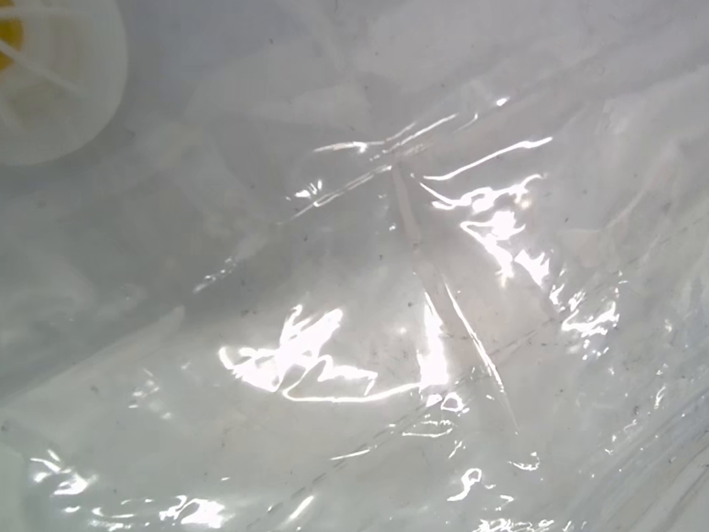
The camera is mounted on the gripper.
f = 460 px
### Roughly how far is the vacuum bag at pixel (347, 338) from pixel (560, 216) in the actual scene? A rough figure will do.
86 millimetres.

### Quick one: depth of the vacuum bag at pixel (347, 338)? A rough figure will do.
153 millimetres.

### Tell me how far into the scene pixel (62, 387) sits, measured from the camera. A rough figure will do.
138 millimetres.

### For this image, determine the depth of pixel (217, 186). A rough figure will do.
134 millimetres.

